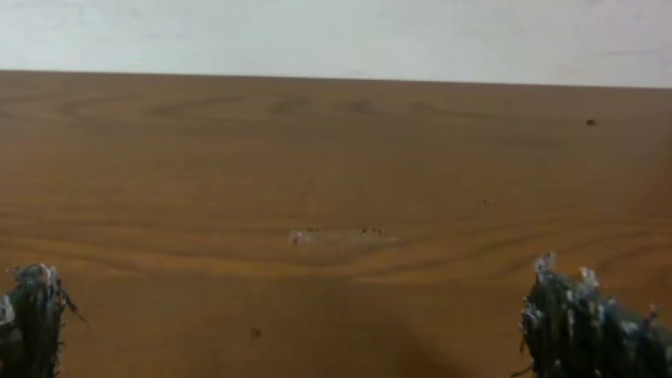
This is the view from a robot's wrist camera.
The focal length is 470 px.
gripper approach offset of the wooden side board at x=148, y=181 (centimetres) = 28.9
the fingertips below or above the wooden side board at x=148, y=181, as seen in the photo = below
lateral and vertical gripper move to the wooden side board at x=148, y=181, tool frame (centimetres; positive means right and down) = [-11.8, 12.6]
